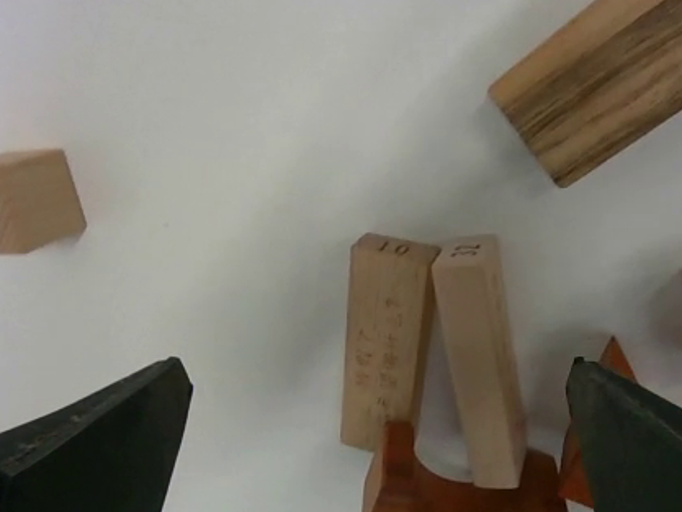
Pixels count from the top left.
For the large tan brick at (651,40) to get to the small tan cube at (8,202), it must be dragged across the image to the left.
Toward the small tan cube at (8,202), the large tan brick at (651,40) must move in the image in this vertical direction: down.
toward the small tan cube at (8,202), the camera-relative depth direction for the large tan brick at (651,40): farther
